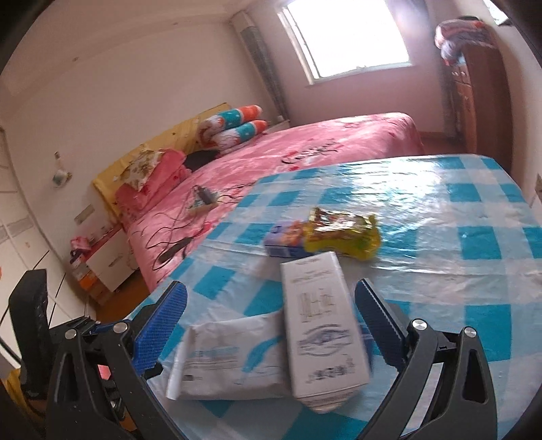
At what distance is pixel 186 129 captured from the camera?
6.857ft

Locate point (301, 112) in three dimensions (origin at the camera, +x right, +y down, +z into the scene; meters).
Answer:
(0.406, -1.591, 2.664)

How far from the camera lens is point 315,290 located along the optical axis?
0.17 meters

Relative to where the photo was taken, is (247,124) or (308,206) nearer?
(308,206)

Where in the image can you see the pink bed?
(305, 152)

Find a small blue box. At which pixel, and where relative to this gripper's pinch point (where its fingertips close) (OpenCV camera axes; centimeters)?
(285, 240), offset (1.4, -1.6, 13.4)

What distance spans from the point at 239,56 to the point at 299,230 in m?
3.32

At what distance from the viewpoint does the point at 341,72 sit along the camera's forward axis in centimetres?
197.9

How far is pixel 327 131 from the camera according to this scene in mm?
1260

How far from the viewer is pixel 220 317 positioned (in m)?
0.23

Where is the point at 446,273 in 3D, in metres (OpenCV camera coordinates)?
(0.172, 0.049, 0.149)

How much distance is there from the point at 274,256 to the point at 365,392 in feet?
0.68

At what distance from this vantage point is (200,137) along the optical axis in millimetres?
2093

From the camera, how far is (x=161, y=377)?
168mm

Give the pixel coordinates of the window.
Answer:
(346, 34)

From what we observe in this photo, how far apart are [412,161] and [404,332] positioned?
1.320 ft

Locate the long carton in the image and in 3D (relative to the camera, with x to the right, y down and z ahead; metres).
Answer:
(322, 325), at (0.037, 0.075, 0.139)

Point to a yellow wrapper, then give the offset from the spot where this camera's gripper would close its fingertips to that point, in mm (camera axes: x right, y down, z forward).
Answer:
(342,232), offset (76, -28, 92)

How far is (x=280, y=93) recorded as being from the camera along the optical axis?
8.616ft

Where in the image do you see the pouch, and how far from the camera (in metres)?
[230,362], 0.147 metres

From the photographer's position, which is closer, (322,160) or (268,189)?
(268,189)

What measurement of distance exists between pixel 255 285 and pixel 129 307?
5.426 feet
